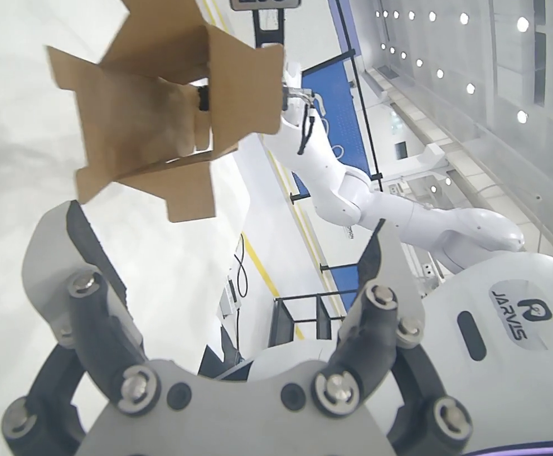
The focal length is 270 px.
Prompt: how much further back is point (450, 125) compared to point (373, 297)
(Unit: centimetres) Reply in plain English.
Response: 520.2 centimeters farther.

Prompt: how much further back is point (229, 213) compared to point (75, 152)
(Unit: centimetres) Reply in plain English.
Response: 39.0 centimeters farther.

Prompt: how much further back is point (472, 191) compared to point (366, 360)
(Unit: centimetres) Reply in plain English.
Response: 481.9 centimeters farther.

